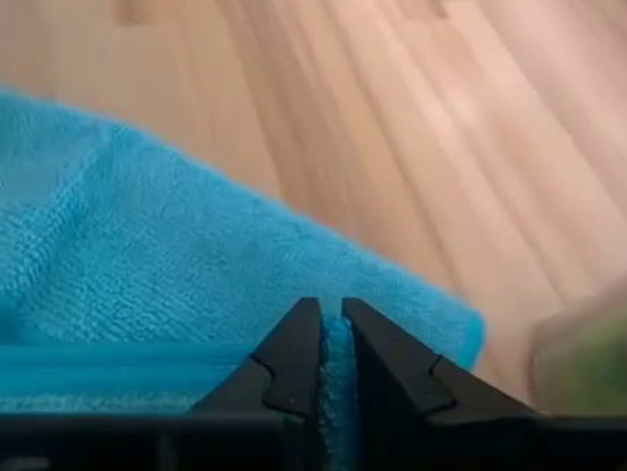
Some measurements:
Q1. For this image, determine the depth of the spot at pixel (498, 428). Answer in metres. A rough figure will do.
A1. 0.05 m

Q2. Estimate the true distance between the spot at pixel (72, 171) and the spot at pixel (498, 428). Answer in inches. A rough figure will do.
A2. 5 in

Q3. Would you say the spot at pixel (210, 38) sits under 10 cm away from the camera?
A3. nope

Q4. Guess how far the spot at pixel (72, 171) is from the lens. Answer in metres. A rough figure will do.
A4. 0.13 m

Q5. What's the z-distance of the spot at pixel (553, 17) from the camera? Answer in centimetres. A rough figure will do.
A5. 26 cm

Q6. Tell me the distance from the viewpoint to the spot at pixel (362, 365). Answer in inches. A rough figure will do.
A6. 3 in

